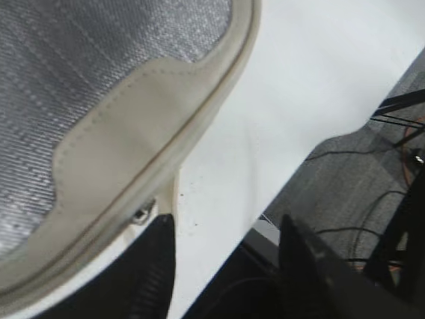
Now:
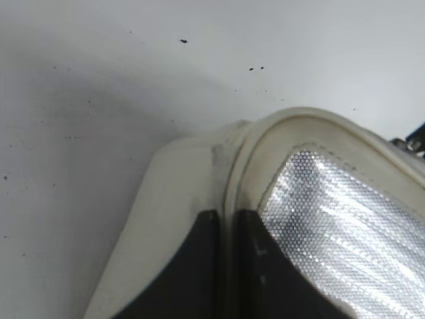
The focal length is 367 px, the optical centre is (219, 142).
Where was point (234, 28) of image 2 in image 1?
out of view
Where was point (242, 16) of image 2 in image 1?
out of view
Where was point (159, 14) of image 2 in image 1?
out of view
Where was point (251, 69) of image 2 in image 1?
out of view
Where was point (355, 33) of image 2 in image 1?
out of view
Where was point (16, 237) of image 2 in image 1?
out of view
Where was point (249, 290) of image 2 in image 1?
on the gripper
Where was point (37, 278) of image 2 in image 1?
out of view
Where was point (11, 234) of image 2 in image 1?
out of view
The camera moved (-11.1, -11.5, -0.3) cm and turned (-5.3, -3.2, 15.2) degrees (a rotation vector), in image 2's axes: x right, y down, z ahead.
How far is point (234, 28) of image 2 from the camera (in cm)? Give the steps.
Same point in image 1: out of view, so can't triangulate
Depth ≈ 26.9 cm
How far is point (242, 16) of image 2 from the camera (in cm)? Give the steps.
Same point in image 1: out of view, so can't triangulate
Depth ≈ 27.1 cm
